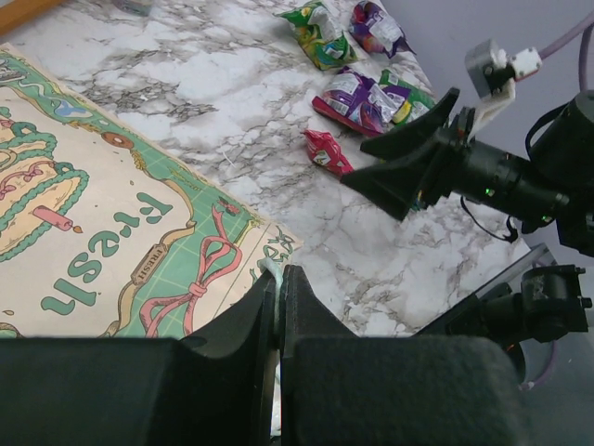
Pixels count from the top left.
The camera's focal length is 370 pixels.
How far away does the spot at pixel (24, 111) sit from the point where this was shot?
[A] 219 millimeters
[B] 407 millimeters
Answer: [A] 219 millimeters
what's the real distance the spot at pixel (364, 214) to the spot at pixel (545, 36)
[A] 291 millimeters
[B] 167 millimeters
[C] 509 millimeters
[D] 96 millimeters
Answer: [C] 509 millimeters
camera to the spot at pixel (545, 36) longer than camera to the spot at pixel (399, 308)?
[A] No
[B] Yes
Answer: [B] Yes
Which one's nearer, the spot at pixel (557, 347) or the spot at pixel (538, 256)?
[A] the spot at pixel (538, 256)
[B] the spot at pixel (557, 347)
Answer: [B] the spot at pixel (557, 347)
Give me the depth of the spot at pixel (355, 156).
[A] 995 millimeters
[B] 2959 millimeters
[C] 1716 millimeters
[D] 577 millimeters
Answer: [D] 577 millimeters
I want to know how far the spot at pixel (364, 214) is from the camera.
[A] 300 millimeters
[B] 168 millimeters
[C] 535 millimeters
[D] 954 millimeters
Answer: [C] 535 millimeters
